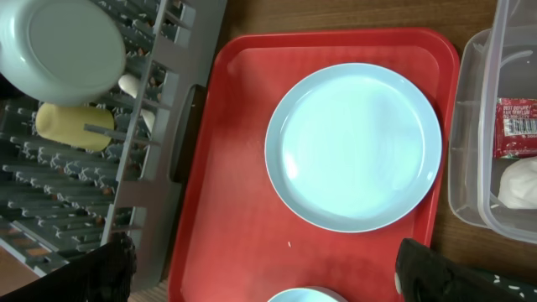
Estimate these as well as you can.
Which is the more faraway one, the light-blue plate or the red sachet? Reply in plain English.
Seen from the camera, of the light-blue plate and the red sachet the further one is the light-blue plate.
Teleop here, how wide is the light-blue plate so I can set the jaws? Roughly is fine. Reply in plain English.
The light-blue plate has a width of 185 mm.
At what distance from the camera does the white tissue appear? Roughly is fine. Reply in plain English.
The range from the camera to the white tissue is 214 mm.
